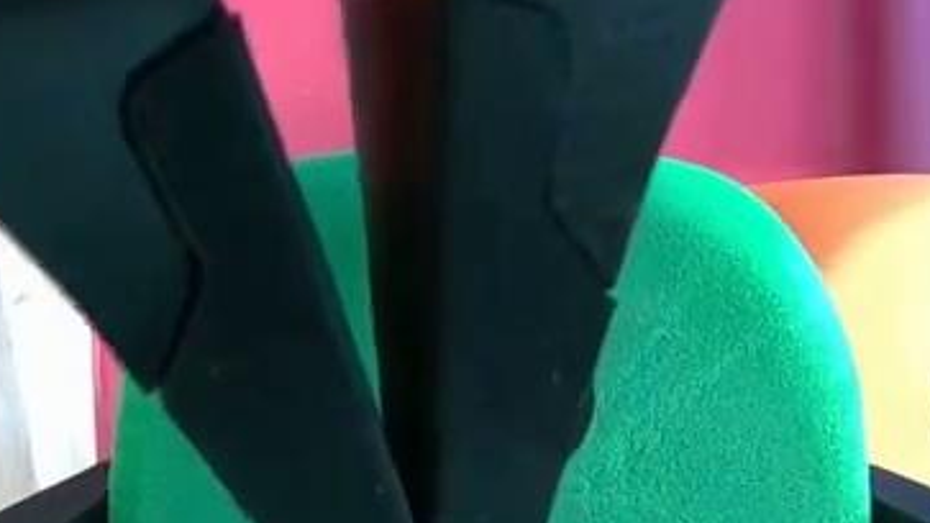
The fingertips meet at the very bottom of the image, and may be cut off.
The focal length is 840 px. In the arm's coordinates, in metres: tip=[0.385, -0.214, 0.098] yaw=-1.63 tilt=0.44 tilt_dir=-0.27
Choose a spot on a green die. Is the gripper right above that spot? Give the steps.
Green die: pixel (718, 460)
Spot straight below the gripper: (491, 496)
Offset right in the picture ~ 0.016 m
Offset up in the picture ~ 0.006 m
Picture right, in the arm's axes = (cos(yaw), sin(yaw)) = (cos(-1.63), sin(-1.63)) = (-0.059, -0.998)
Picture up, in the arm's axes = (-sin(yaw), cos(yaw)) = (0.998, -0.059)
Move = offset right * picture right + offset up * picture up = 0.016 * (-0.059, -0.998) + 0.006 * (0.998, -0.059) = (0.005, -0.016) m
Goal = tip + move = (0.385, -0.214) + (0.005, -0.016) = (0.390, -0.230) m
Distance to move = sqrt(0.005**2 + (-0.016)**2) = 0.017 m
Lined up (within 0.02 m)? 0.017 < 0.02, so yes
